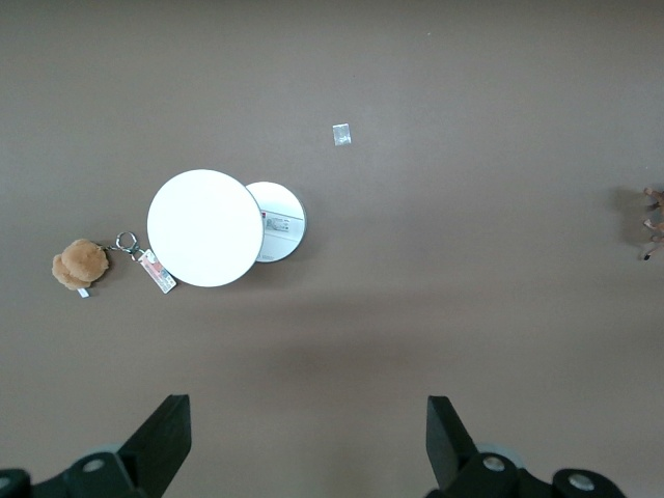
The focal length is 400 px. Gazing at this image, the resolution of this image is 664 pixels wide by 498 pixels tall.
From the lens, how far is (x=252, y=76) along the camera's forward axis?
1.952ft

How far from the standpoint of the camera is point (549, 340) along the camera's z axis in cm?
64.1

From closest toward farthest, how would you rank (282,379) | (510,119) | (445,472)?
(445,472), (510,119), (282,379)

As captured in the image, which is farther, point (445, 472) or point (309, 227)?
point (309, 227)

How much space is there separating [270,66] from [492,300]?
0.49 meters

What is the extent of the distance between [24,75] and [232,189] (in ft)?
1.52

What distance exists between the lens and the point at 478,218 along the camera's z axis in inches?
24.36

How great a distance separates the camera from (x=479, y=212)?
618 millimetres

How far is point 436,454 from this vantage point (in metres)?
0.14

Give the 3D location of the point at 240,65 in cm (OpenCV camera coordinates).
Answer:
(-14.1, -27.8, 59.3)

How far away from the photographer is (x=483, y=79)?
0.59 meters

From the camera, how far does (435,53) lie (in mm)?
590

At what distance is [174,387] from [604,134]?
78.1cm

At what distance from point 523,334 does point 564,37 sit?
0.45m

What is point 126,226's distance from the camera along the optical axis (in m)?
0.62

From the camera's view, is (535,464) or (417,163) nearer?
(417,163)

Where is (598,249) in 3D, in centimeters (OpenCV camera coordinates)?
(41.1, -0.6, 62.4)
